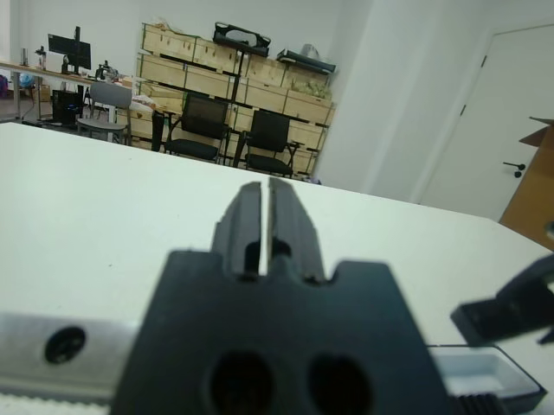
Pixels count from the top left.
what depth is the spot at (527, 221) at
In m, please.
1.59 meters.
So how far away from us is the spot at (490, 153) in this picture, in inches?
83 inches.
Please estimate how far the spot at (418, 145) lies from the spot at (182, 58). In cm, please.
250 centimeters.
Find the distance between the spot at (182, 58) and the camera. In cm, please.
239 centimeters.
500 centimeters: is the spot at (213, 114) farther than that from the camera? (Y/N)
N.
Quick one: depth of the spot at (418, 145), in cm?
264 centimeters.
